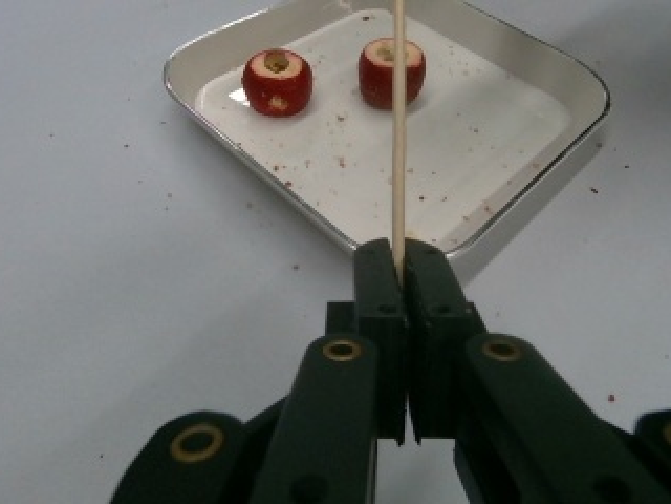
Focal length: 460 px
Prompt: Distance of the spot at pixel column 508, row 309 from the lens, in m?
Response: 0.152 meters.

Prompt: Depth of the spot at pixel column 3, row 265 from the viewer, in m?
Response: Approximately 0.155 meters.

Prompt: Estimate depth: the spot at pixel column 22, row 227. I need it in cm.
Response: Around 16.4 centimeters.

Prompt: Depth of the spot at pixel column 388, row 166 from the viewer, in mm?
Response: I'd estimate 183 millimeters.

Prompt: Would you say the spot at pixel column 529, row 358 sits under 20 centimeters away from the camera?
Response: Yes

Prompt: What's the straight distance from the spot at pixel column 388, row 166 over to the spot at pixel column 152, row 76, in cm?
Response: Estimated: 12.2 centimeters.

